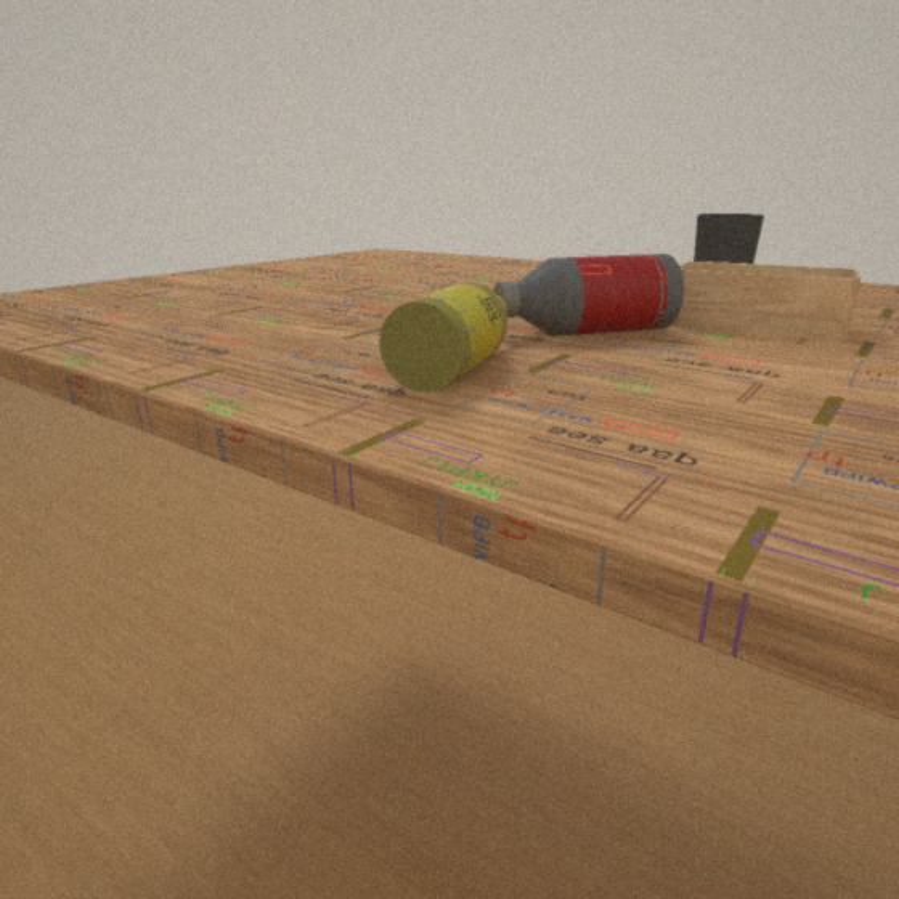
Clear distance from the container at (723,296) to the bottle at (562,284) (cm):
1.9
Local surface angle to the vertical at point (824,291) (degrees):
0
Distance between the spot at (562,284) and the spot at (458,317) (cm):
15.7
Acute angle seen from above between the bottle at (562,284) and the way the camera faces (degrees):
75
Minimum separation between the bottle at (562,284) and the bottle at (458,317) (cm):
1.8
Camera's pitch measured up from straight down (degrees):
68
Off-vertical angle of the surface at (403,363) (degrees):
0
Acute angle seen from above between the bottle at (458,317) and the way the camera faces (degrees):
22
